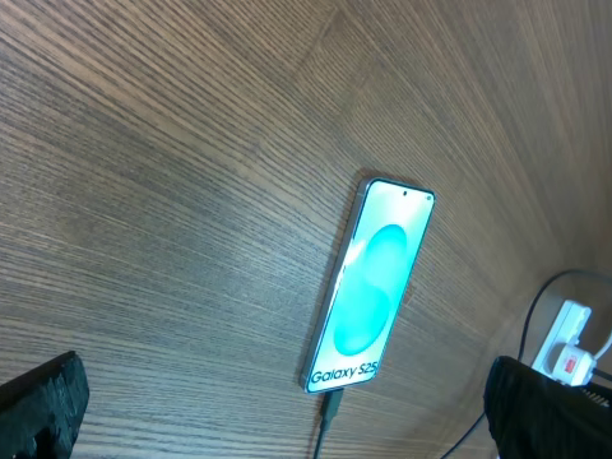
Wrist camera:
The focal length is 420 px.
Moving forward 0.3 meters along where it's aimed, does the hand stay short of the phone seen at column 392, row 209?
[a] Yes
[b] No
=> b
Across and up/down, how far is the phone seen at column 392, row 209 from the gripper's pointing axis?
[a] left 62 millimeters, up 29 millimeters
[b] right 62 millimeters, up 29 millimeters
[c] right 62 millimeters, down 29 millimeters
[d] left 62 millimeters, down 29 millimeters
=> c
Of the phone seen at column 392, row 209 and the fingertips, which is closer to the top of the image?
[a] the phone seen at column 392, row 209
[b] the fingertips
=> a
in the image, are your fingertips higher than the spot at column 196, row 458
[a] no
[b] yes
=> b
